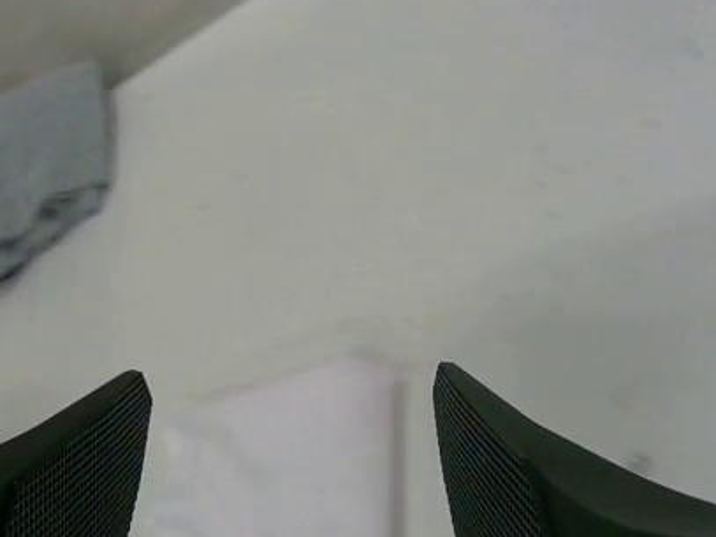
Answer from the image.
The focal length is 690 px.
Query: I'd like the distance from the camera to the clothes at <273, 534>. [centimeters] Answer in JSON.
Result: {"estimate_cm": 34.9}
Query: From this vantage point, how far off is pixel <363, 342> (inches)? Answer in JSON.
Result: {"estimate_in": 14.4}
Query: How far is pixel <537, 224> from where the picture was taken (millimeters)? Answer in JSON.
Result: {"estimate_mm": 330}
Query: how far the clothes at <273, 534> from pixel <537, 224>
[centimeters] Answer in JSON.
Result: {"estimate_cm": 20.3}
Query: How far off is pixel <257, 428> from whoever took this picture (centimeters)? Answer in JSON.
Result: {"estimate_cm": 38.5}
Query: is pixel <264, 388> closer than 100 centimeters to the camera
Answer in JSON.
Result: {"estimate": true}
